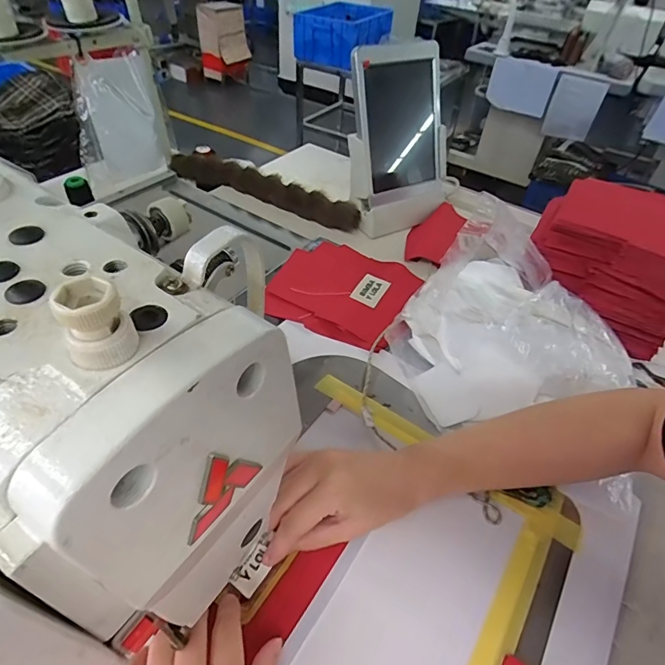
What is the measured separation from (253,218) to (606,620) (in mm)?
634

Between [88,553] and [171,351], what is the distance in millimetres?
61

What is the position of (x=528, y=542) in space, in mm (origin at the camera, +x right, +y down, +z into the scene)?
(161, 173, 360)

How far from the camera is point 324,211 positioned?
689 mm

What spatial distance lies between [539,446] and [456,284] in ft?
0.75

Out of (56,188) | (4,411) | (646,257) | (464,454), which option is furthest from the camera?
(56,188)

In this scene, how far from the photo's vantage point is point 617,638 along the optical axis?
1.082ft

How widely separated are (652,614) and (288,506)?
0.990ft

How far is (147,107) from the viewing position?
848 millimetres

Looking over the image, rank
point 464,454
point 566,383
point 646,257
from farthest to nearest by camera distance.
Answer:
point 646,257
point 566,383
point 464,454

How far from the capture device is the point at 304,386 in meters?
0.45

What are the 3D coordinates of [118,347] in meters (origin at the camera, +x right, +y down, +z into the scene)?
(-0.063, 0.004, 0.128)

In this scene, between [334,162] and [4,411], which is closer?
[4,411]

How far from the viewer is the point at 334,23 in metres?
1.94

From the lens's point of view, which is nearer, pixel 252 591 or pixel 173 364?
pixel 173 364

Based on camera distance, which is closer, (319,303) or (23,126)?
(319,303)

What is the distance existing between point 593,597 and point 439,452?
16.0 centimetres

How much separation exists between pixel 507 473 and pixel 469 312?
0.19 metres

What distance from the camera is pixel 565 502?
38.8 cm

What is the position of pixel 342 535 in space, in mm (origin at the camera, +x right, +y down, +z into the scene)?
(7, 151, 323)

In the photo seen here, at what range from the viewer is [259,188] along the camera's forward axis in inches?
28.91

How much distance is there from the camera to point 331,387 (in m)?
0.45

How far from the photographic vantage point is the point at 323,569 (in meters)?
0.32
